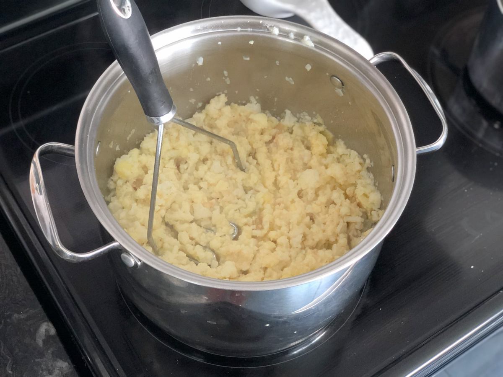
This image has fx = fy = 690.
Of the two, the surface at (206,121) and the pot's side handle at (47,210), the one nearest the camera is the pot's side handle at (47,210).
The range from the camera to the surface at (24,288) is 553 mm.
In this image, the depth of the surface at (267,131) is roughly 637 mm.
The depth of the surface at (21,298) is 548 mm.
